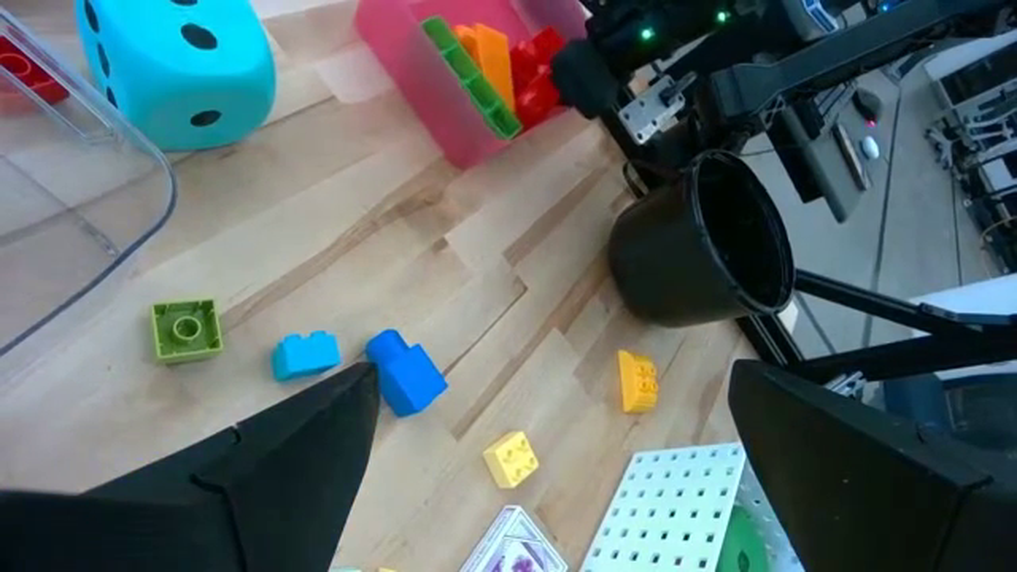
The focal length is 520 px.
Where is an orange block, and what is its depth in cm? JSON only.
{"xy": [493, 40], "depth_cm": 51.5}
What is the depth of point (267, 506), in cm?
6.6
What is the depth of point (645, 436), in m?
0.526
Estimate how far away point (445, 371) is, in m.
0.405
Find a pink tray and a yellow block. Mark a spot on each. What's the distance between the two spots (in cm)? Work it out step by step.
Pink tray: at (425, 70), depth ≈ 43.2 cm
Yellow block: at (510, 458), depth ≈ 39.5 cm
Offset in the image plane ≈ 32.2 cm
Depth offset = 43.2 − 39.5 = 3.7 cm
Straight-line distance = √(offset in the image plane² + depth offset²) = √(32.2² + 3.7²) = 32.4 cm
